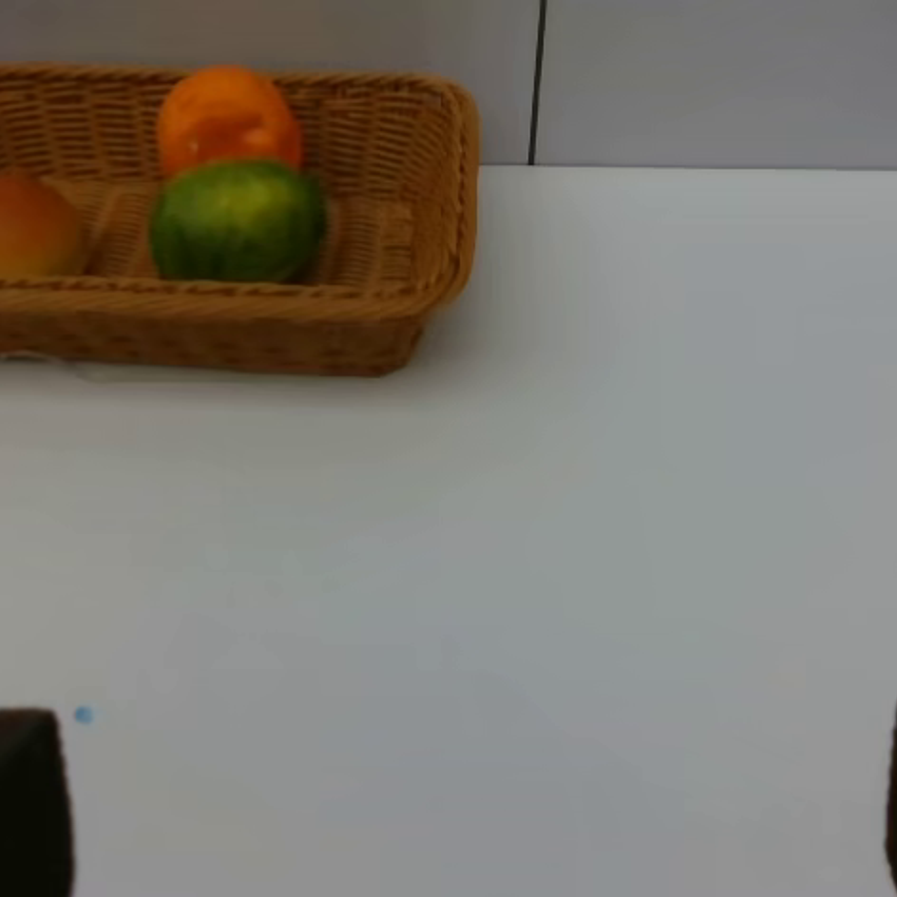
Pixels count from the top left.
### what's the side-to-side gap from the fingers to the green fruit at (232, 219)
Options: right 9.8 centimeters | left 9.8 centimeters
left 9.8 centimeters

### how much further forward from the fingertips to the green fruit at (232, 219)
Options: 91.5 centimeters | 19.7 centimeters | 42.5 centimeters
42.5 centimeters

